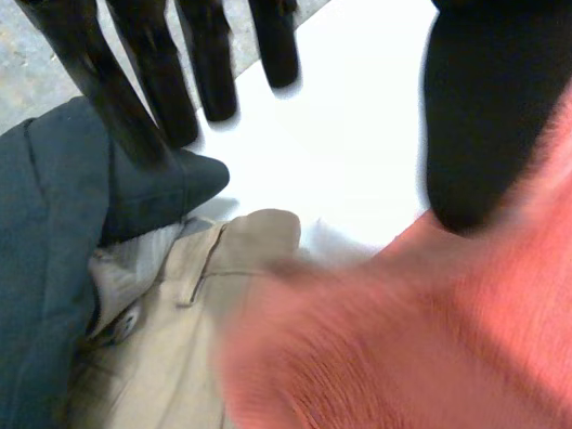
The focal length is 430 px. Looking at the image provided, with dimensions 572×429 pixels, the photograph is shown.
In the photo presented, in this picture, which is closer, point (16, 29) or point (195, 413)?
point (195, 413)

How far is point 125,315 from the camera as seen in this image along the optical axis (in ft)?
0.69

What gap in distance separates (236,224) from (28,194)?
0.347 ft

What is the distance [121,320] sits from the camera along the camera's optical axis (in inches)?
8.18

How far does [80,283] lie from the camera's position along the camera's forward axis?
17.8cm

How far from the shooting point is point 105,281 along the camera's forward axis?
0.19 m

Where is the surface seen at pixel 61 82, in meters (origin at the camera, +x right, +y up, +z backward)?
(-0.255, 0.150, -0.472)

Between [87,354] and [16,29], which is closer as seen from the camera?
[87,354]

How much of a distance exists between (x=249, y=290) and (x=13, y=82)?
41.7 centimetres

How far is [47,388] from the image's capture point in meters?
0.15

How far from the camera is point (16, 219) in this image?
196 millimetres

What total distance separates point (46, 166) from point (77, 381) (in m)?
0.11

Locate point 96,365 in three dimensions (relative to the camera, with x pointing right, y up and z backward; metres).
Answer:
(-0.090, -0.072, -0.199)

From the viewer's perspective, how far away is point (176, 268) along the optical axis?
24.3 centimetres

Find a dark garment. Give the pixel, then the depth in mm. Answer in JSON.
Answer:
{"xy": [3, 272], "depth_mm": 180}

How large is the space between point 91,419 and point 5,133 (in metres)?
0.17

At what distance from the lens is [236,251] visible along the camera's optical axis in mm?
225

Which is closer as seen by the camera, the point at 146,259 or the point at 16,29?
the point at 146,259
